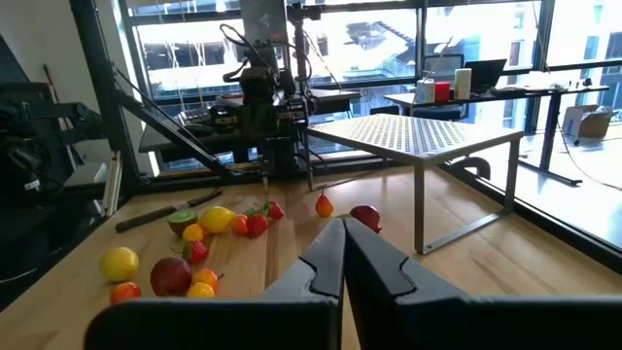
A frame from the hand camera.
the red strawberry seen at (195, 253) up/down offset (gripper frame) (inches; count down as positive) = 7.8
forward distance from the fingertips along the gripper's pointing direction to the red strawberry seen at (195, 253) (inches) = 10.7
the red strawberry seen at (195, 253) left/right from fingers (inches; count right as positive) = -7.0
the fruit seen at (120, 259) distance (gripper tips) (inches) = 15.9
